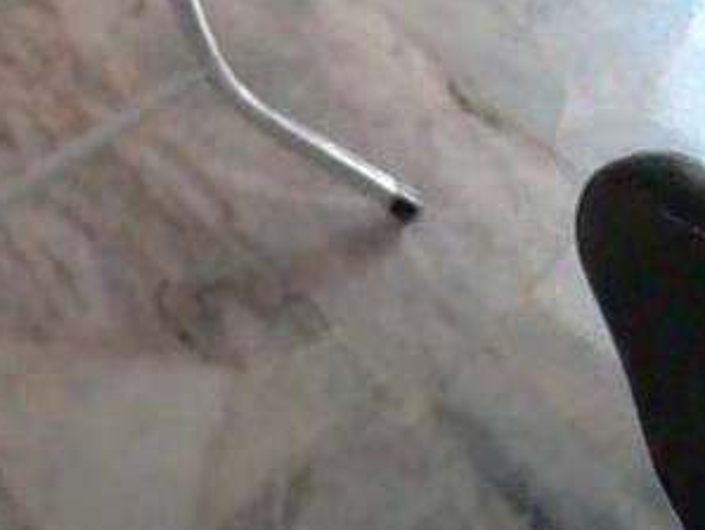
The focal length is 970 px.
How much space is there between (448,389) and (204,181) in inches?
11.80

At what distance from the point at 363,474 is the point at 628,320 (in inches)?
27.88

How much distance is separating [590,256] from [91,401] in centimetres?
74.0

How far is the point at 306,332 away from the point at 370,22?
0.40 metres

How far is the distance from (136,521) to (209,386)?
0.406 feet

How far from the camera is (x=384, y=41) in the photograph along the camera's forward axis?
1044 millimetres

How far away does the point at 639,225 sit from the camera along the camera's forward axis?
0.09 metres

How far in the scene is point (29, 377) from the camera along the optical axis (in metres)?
0.80

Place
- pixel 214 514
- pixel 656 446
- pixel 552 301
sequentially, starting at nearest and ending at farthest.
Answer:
pixel 656 446 < pixel 214 514 < pixel 552 301

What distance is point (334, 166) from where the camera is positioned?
88.9 centimetres

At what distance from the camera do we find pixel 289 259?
34.75 inches

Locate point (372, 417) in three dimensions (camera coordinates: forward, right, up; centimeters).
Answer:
(81.5, 1.3, -12.4)

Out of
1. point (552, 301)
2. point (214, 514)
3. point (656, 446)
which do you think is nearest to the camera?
point (656, 446)

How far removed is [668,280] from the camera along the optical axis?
0.296 feet

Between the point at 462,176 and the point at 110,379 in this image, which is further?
the point at 462,176

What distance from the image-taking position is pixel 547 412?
835 millimetres

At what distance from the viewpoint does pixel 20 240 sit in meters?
0.86

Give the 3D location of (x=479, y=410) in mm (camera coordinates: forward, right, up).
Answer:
(828, 101, -118)

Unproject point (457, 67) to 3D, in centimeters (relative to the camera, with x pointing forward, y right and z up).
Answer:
(102.9, 11.1, 21.1)

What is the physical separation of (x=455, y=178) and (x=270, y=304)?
227mm

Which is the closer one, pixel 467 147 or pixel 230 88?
pixel 230 88

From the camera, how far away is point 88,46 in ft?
3.30

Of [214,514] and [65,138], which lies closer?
[214,514]
